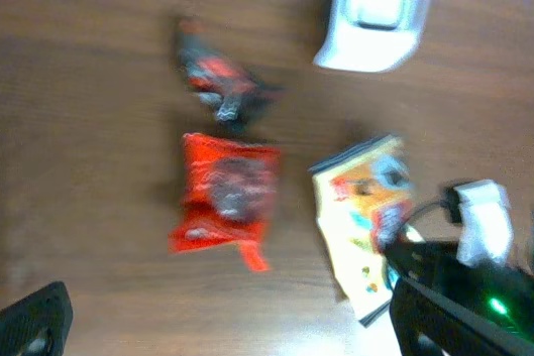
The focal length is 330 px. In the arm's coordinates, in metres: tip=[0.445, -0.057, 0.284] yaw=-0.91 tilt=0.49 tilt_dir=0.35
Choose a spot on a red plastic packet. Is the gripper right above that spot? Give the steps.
Red plastic packet: at (228, 200)
Spot straight below the gripper: (192, 214)
Error right in the picture: about 0.038 m
Error up in the picture: about 0.016 m
Picture right, in the arm's axes = (cos(yaw), sin(yaw)) = (cos(-0.91), sin(-0.91)) = (0.614, -0.790)
Picture up, in the arm's axes = (-sin(yaw), cos(yaw)) = (0.790, 0.614)
Move = error right * picture right + error up * picture up = 0.038 * (0.614, -0.790) + 0.016 * (0.790, 0.614) = (0.036, -0.020) m
New position = tip + move = (0.445, -0.057) + (0.036, -0.020) = (0.481, -0.077) m
Length of the move = sqrt(0.036^2 + (-0.020)^2) = 0.041 m
Lined up (within 0.02 m)? 0.041 >= 0.02, so no
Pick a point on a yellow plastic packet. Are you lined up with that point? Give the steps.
Yellow plastic packet: at (360, 178)
Spot straight below the gripper: (192, 214)
Error right in the picture: about 0.213 m
Error up in the picture: about 0.043 m
Picture right, in the arm's axes = (cos(yaw), sin(yaw)) = (cos(-0.91), sin(-0.91)) = (0.614, -0.790)
Picture up, in the arm's axes = (-sin(yaw), cos(yaw)) = (0.790, 0.614)
Move = error right * picture right + error up * picture up = 0.213 * (0.614, -0.790) + 0.043 * (0.790, 0.614) = (0.165, -0.142) m
New position = tip + move = (0.445, -0.057) + (0.165, -0.142) = (0.610, -0.199) m
Length of the move = sqrt(0.165^2 + (-0.142)^2) = 0.218 m
Lined up (within 0.02 m)? 0.218 >= 0.02, so no
